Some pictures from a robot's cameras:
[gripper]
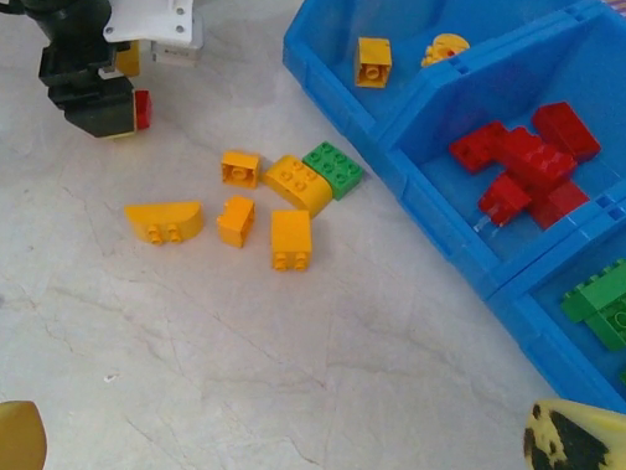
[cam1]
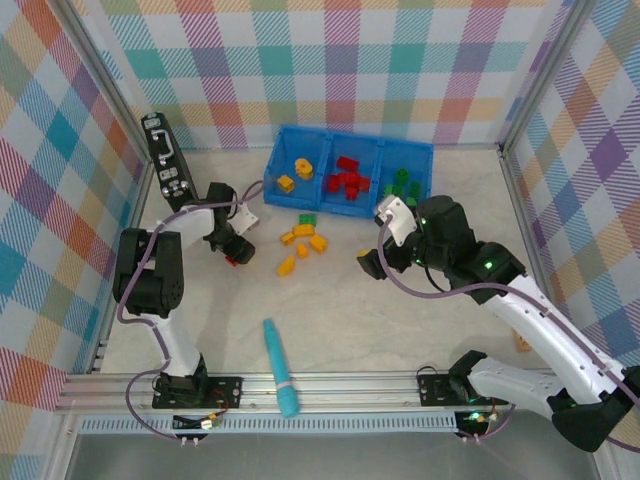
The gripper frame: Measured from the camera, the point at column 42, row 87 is 19 in away.
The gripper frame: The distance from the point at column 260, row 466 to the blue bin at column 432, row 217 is 9 in.
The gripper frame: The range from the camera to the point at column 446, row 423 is 14 in.
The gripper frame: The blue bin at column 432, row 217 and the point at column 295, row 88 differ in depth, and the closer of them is the blue bin at column 432, row 217.
